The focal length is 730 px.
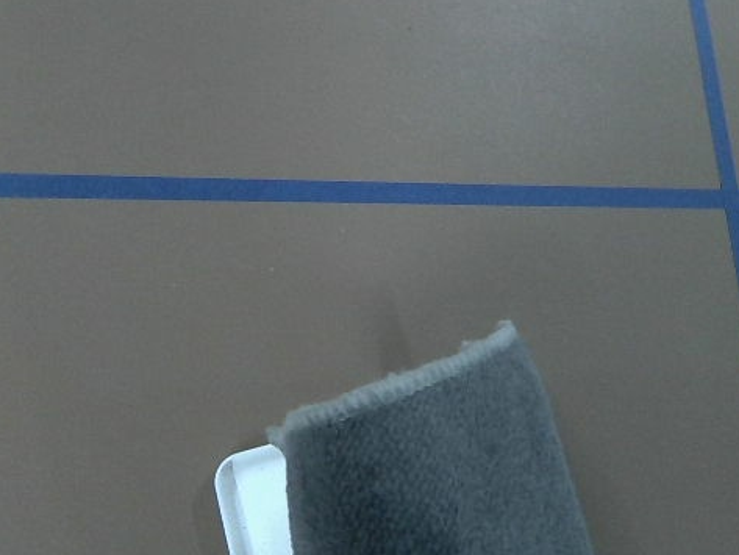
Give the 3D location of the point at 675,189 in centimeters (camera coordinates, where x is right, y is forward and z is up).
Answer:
(15.2, 36.2, 4.3)

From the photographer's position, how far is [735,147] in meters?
0.376

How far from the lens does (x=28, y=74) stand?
0.297m

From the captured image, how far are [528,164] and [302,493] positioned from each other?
0.698ft

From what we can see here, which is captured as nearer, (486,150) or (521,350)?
(521,350)

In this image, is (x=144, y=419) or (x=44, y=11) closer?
(x=144, y=419)

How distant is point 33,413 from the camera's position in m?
0.271

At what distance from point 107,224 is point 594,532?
0.242m

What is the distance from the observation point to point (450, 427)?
0.207m

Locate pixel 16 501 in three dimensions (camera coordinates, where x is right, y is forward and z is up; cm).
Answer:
(-12.8, 26.3, -8.1)

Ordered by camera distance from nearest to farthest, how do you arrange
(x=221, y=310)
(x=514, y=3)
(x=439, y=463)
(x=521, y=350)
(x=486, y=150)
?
(x=439, y=463) < (x=521, y=350) < (x=221, y=310) < (x=486, y=150) < (x=514, y=3)

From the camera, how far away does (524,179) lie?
0.342 metres

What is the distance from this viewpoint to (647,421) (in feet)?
1.085

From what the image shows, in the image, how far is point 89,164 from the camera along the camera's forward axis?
29.5 cm

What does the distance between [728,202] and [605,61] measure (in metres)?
0.094

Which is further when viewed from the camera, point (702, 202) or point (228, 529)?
point (702, 202)

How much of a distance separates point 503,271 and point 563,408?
0.217ft

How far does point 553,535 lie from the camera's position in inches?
8.85

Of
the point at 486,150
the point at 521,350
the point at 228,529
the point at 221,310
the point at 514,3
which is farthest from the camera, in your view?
the point at 514,3

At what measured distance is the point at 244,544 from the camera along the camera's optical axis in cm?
27.5

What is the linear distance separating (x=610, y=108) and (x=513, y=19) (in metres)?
0.065

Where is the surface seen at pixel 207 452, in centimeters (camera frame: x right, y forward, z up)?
(-6.3, 28.2, -6.8)

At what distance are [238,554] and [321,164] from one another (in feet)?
0.533
